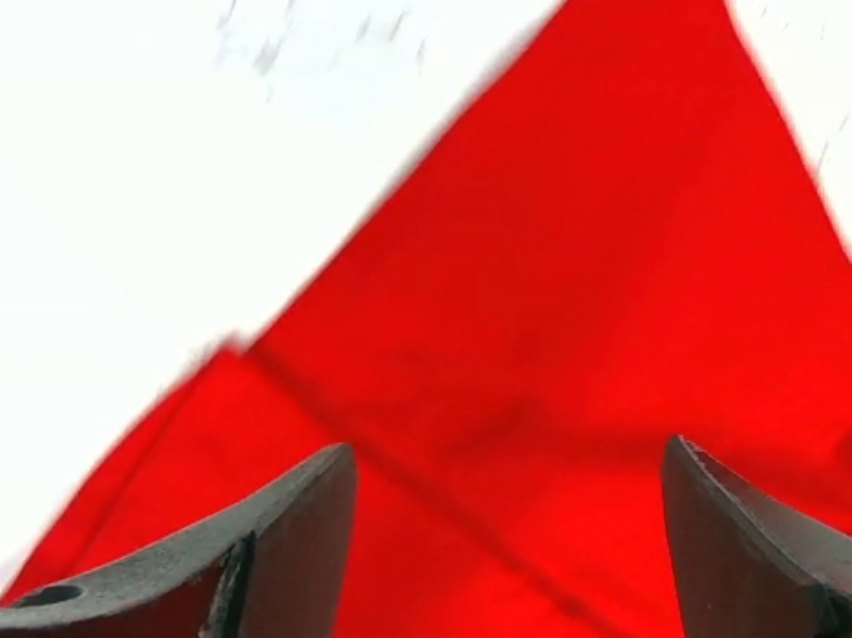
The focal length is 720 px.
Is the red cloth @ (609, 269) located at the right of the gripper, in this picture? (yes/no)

Yes.

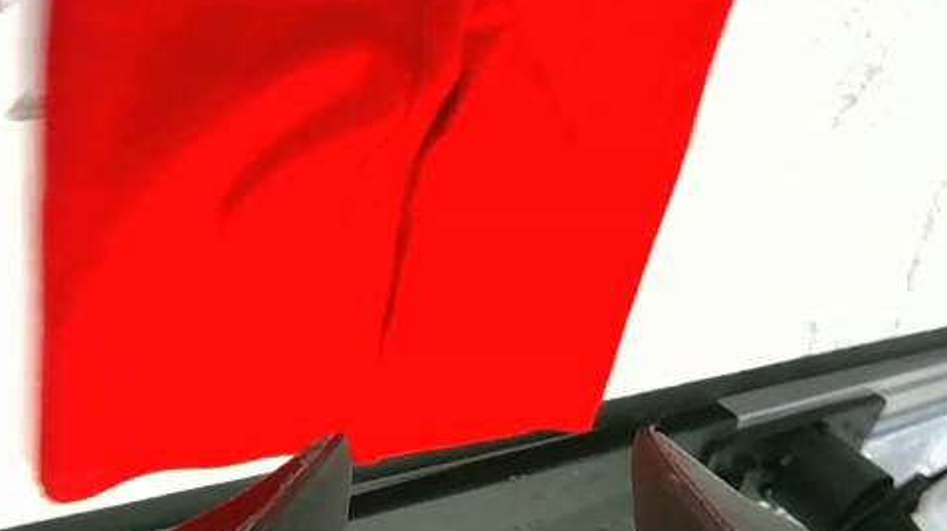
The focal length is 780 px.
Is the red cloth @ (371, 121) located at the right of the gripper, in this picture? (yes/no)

No.

